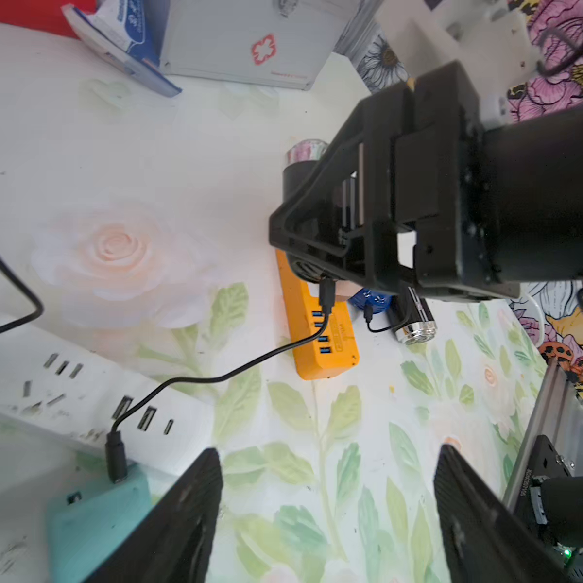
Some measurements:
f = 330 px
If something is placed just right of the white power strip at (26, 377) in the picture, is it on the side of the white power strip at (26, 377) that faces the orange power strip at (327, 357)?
yes
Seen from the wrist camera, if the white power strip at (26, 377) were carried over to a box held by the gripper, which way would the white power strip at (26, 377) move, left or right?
right
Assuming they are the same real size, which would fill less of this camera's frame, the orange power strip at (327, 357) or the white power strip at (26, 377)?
the orange power strip
